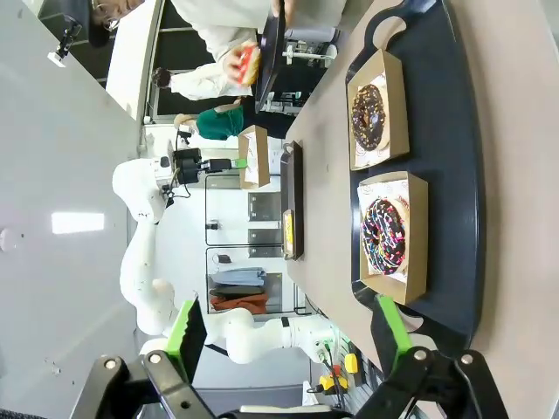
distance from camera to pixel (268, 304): 170.1 inches
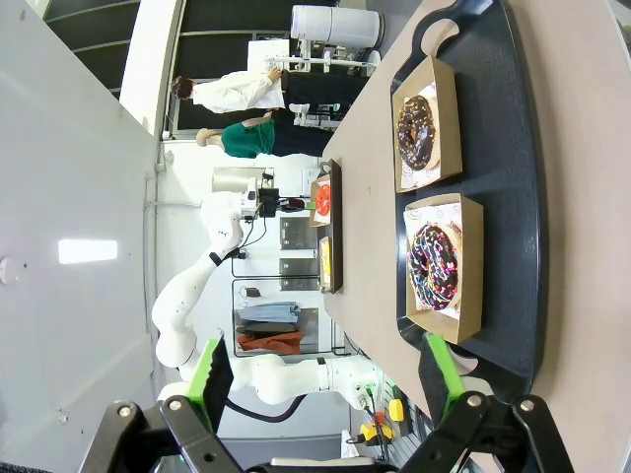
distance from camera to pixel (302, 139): 117.3 inches
